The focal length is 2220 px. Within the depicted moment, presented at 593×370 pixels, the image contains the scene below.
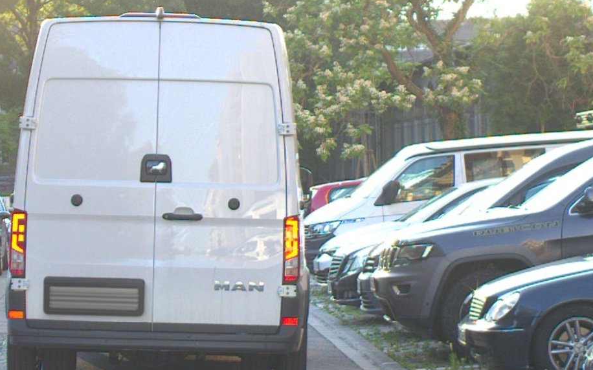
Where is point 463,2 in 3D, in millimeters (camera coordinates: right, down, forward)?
(4999, -5463, 67093)

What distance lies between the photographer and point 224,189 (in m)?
14.0

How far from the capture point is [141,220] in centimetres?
1400

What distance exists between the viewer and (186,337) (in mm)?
13956

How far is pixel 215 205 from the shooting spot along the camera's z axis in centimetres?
1401

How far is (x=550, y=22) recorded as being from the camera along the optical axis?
7374cm

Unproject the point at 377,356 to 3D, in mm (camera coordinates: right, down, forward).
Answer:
(719, 1530, 19896)

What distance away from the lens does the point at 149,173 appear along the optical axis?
14.0 meters

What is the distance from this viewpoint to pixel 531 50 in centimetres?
7386

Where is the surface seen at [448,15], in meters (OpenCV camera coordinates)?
(4.45, -4.95, 65.53)

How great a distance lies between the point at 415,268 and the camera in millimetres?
18652

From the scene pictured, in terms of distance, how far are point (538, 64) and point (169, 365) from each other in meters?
59.6

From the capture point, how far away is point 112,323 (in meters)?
14.0
